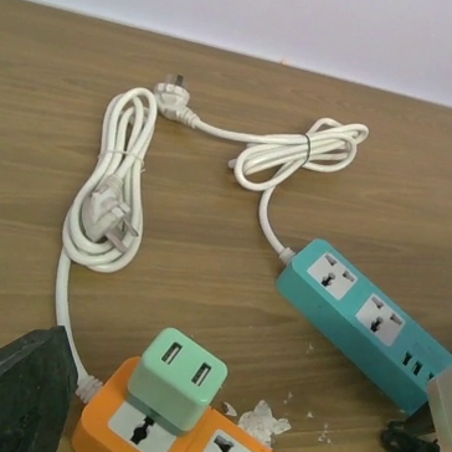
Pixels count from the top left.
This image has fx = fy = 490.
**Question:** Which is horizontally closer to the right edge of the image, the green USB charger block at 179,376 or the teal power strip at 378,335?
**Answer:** the teal power strip

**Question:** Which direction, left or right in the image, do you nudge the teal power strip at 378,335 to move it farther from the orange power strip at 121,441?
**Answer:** right

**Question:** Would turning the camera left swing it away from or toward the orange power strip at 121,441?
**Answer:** toward

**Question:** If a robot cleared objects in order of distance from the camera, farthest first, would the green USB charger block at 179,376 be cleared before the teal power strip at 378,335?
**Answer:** no

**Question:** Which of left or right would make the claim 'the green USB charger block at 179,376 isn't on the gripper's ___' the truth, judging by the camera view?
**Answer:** right

